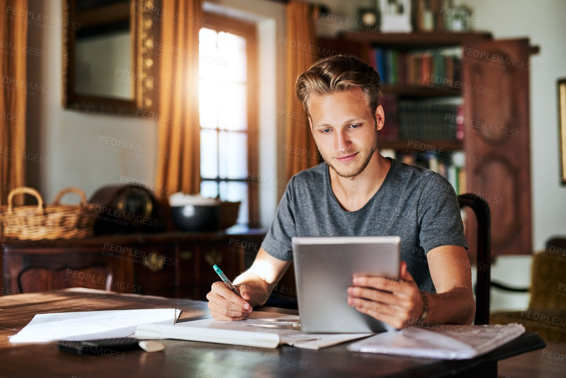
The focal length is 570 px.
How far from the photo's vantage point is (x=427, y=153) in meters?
4.58

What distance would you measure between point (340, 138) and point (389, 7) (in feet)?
10.8

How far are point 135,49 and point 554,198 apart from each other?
324 cm

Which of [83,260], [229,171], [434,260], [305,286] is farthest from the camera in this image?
[229,171]

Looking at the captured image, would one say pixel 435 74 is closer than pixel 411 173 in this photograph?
No

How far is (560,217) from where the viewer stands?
4375 millimetres

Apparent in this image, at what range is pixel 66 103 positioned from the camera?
118 inches

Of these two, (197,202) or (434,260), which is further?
(197,202)

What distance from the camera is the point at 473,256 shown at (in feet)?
14.8

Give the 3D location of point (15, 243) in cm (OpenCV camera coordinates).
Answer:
(-111, 22, 239)

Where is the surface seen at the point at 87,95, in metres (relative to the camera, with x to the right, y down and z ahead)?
(-1.06, -0.51, 3.12)

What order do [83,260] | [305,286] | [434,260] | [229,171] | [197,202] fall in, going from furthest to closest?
[229,171] > [197,202] > [83,260] > [434,260] > [305,286]

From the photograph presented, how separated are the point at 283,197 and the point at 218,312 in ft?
2.06

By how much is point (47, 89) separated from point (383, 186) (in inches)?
79.6

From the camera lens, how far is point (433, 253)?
1.48m

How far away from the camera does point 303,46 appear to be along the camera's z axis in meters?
4.28

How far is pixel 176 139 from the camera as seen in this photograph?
3.55m

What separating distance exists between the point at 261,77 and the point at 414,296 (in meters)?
3.39

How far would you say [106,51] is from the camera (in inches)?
127

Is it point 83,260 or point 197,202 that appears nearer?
point 83,260

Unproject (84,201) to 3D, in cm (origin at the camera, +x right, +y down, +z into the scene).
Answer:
(-91, 6, 262)

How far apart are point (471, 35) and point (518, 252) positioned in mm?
1699

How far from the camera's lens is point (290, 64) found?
4219mm
